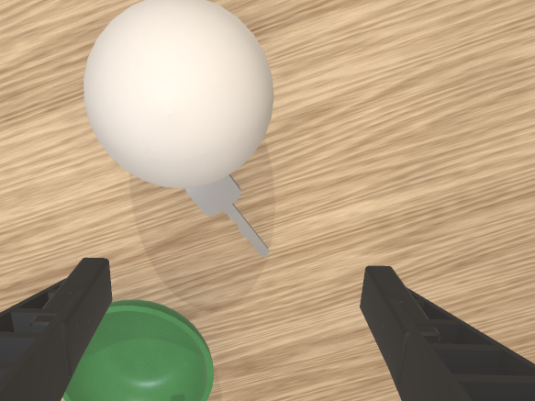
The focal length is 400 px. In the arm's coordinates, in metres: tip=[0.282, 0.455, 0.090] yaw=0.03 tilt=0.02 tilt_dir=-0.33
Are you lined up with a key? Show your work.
Key: pixel (224, 202)
Going straight down, the gripper lands at: (236, 190)
Offset right in the picture ≈ -0.006 m
Offset up in the picture ≈ -0.006 m
Picture right, in the arm's axes = (cos(yaw), sin(yaw)) = (cos(0.03), sin(0.03)) = (1.000, 0.030)
Picture up, in the arm's axes = (-sin(yaw), cos(yaw)) = (-0.030, 1.000)
Move = offset right × picture right + offset up × picture up = -0.006 × (1.000, 0.030) + (-0.006) × (-0.030, 1.000) = (-0.006, -0.006) m
Target = tip + move = (0.282, 0.455) + (-0.006, -0.006) = (0.276, 0.449) m
Distance to move = √((-0.006)² + (-0.006)²) = 0.008 m
Lined up (within 0.02 m)? 0.008 < 0.02, so yes
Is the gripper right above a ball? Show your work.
Ball: pixel (178, 91)
Going straight down, the gripper lands at: (236, 190)
Offset right in the picture ≈ -0.018 m
Offset up in the picture ≈ 0.051 m
Picture right, in the arm's axes = (cos(yaw), sin(yaw)) = (cos(0.03), sin(0.03)) = (1.000, 0.030)
Picture up, in the arm's axes = (-sin(yaw), cos(yaw)) = (-0.030, 1.000)
Move = offset right × picture right + offset up × picture up = -0.018 × (1.000, 0.030) + 0.051 × (-0.030, 1.000) = (-0.020, 0.050) m
Target = tip + move = (0.282, 0.455) + (-0.020, 0.050) = (0.262, 0.505) m
Distance to move = √((-0.020)² + 0.050²) = 0.054 m
Lined up (within 0.02 m)? 0.054 ≥ 0.02, so no
